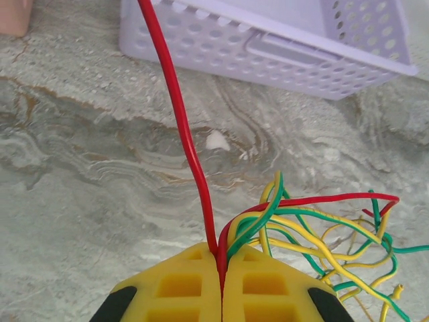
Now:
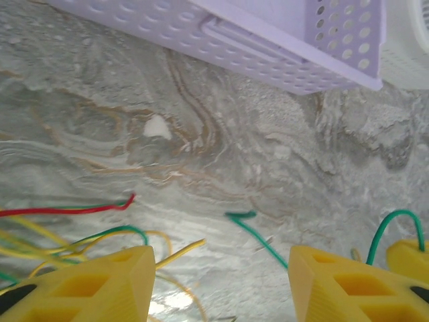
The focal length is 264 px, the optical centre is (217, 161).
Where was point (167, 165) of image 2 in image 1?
[230, 173]
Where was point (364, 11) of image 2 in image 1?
[382, 14]
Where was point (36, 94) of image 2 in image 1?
[121, 123]
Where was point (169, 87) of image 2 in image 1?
[222, 106]
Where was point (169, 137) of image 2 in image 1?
[228, 148]
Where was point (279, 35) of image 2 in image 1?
[313, 38]
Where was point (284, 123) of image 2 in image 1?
[328, 127]
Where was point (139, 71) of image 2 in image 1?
[195, 96]
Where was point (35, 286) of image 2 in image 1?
on the gripper
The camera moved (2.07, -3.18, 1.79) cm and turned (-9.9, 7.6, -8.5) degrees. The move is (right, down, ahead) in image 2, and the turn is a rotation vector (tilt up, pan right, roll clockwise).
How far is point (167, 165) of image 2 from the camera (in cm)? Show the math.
Match in image 1: (230, 173)
Lens distortion: small
With the camera's turn undone = (230, 173) rotated by (9.9, -7.6, 8.5) degrees = (196, 126)
Shift in y = 126 - 165 = -39 px
Pixels from centre = 126 - 161 = -35 px
Depth = (focal length · move down - pixels from centre · move ahead) / shift = (264 · (-3.18) - (-35) · 1.79) / (-39) = (-839.52 - (-62.65)) / (-39) = -776.87 / (-39) = 19.9 cm
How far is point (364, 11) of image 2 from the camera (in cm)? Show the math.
Match in image 1: (382, 14)
Lens distortion: small
With the camera's turn undone = (382, 14) rotated by (9.9, -7.6, 8.5) degrees = (374, -12)
Shift in y = -12 - 11 = -23 px
Pixels from centre = -12 - 161 = -173 px
Depth = (focal length · move down - pixels from centre · move ahead) / shift = (264 · (-3.18) - (-173) · 1.79) / (-23) = (-839.52 - (-309.67)) / (-23) = -529.85 / (-23) = 23.0 cm
